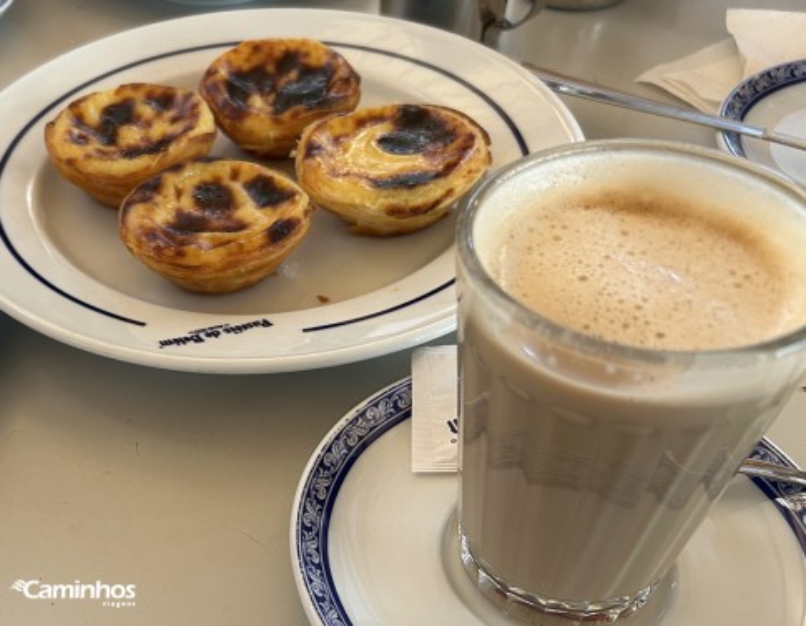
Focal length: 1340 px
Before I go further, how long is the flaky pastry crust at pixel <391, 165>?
7 cm

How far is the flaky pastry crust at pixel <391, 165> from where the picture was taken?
48 cm

